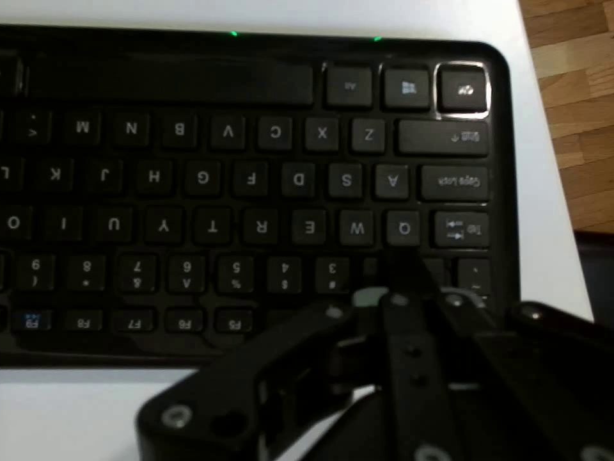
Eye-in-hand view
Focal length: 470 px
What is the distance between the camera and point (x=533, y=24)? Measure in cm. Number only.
94.3
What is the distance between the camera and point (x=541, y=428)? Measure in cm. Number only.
7.5
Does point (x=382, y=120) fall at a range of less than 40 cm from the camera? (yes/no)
yes
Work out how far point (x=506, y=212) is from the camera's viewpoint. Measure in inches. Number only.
7.5
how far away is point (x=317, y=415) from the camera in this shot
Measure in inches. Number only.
4.6
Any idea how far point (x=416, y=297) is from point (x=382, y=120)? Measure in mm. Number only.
88
